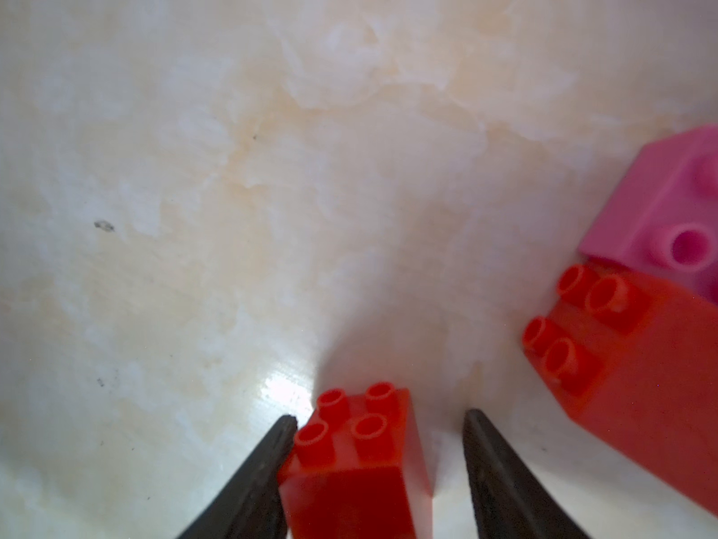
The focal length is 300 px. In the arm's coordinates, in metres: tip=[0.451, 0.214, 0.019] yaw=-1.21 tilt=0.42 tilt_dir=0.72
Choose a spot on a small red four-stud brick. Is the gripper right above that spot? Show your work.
Small red four-stud brick: pixel (357, 462)
Spot straight below the gripper: (382, 431)
Offset right in the image ≈ -0.002 m
Offset up in the image ≈ 0.009 m (as if seen from straight overhead; perspective puts the point's pixel below the landing spot)
Image right, in the arm's axes = (cos(yaw), sin(yaw)) = (cos(-1.21), sin(-1.21)) = (0.353, -0.936)
Image up, in the arm's axes = (-sin(yaw), cos(yaw)) = (0.936, 0.353)
Move = offset right · image right + offset up · image up = -0.002 · (0.353, -0.936) + 0.009 · (0.936, 0.353) = (0.008, 0.005) m
Target = tip + move = (0.451, 0.214) + (0.008, 0.005) = (0.459, 0.219) m
Length of the move = √(0.008² + 0.005²) = 0.009 m
Lined up (within 0.02 m)? 0.009 < 0.02, so yes
